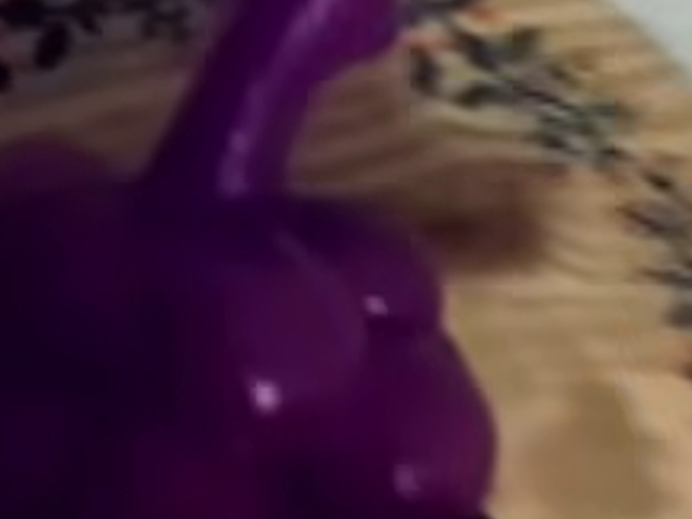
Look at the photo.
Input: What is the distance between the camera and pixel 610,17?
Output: 210 millimetres.
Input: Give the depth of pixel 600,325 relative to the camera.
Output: 226 millimetres.
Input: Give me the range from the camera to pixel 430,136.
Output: 207 millimetres.
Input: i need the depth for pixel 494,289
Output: 219 millimetres.
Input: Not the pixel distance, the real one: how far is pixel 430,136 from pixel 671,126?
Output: 46 millimetres.
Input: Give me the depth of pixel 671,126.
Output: 219 millimetres.
